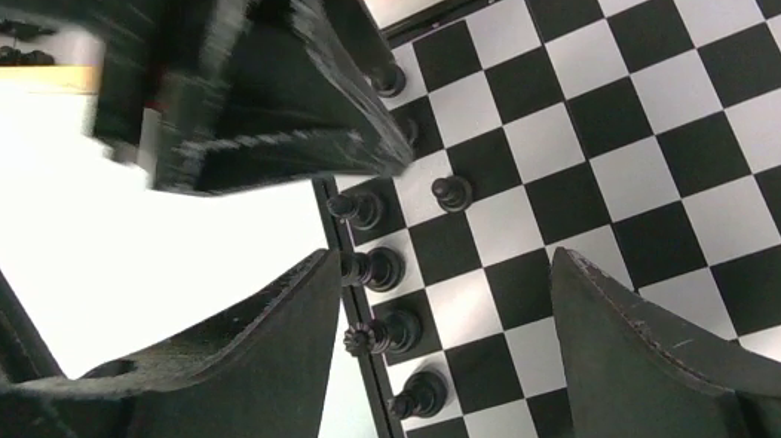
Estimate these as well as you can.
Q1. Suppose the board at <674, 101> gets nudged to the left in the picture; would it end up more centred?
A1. yes

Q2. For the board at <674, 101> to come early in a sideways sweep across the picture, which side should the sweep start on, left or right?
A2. right

